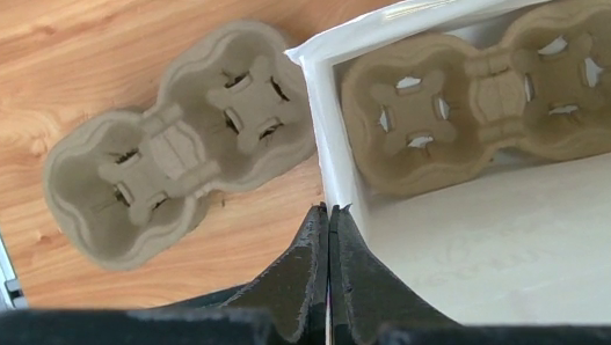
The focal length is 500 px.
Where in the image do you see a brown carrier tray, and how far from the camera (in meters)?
(507, 95), 0.296 meters

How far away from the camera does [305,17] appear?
0.394 metres

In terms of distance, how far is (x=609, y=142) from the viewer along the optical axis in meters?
0.302

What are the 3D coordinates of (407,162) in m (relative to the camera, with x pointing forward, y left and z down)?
(0.322, -0.066, -0.007)

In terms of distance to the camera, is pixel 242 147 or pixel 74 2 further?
pixel 74 2

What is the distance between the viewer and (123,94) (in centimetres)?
43.1

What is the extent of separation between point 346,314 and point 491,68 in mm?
255

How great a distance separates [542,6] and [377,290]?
0.866ft

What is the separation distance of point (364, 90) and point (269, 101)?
95mm

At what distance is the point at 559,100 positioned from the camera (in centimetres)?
31.2

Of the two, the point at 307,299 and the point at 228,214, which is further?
the point at 228,214

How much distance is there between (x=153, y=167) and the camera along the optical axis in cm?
39.9

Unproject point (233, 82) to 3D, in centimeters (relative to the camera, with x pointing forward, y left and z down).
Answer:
(38.1, 5.4, -6.8)

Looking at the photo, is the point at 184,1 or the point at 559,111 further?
the point at 184,1

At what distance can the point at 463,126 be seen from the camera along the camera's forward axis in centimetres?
31.3

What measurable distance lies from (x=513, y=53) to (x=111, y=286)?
38.5 cm

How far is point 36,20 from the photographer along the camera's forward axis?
43.4 cm

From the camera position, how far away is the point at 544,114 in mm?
314
